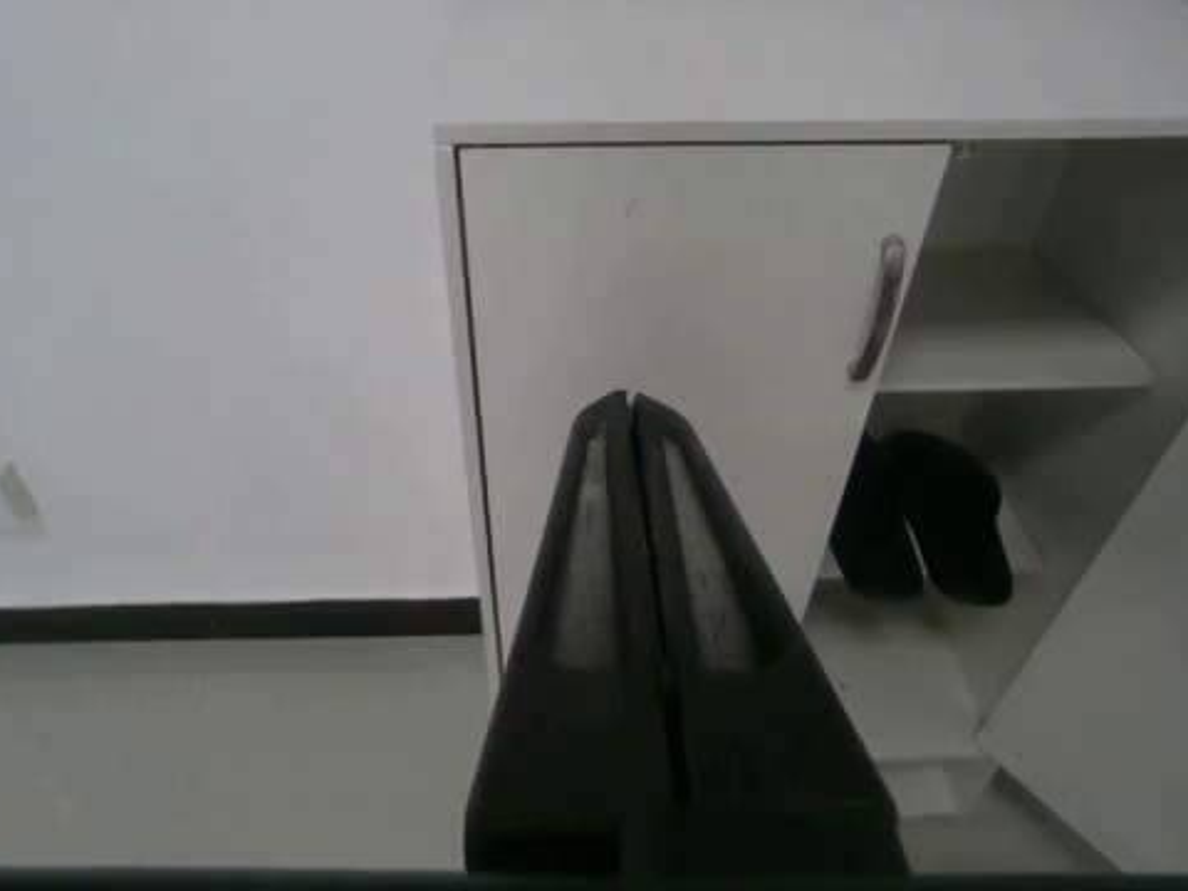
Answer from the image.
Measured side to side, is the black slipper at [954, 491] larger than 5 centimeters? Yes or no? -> yes
